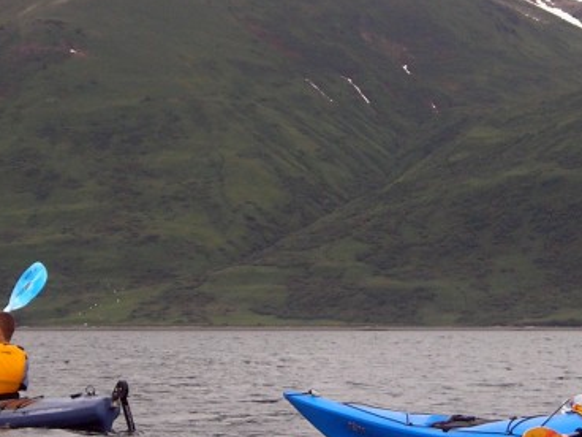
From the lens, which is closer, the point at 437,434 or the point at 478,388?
the point at 437,434

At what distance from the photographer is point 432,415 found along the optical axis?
88.3 ft

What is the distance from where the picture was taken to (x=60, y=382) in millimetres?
56345

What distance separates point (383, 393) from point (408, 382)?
31.8 feet

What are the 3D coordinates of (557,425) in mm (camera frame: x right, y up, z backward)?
(4362, -3379, -24083)

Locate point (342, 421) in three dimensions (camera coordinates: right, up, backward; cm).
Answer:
(96, -379, -2751)

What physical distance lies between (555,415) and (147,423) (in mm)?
13562

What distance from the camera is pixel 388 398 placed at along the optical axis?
4510 centimetres

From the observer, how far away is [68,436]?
29709 mm

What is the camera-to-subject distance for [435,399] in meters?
45.1

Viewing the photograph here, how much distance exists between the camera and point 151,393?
49012mm

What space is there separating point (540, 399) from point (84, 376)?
2377 cm

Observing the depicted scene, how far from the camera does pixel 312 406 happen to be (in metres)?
28.1

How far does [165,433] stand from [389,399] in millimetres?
12951

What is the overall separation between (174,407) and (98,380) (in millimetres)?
16838

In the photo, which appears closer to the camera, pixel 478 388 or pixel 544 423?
pixel 544 423

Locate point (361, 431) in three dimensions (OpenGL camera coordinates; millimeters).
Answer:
(1300, -3925, -27212)

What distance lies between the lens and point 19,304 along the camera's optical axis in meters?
34.7

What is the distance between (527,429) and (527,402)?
19.4 meters

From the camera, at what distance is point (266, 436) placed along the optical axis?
106 feet
